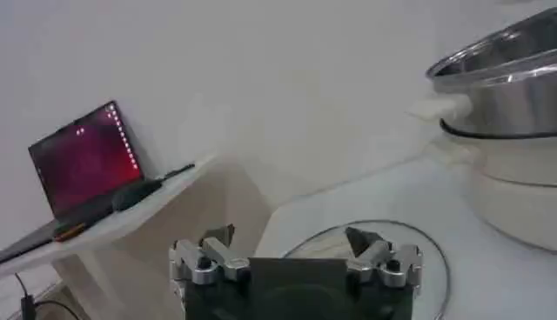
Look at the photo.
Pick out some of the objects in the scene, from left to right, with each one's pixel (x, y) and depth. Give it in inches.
- black laptop: [80, 167]; 35.1 in
- black computer mouse: [130, 195]; 23.2 in
- white electric steamer pot: [493, 103]; 10.8 in

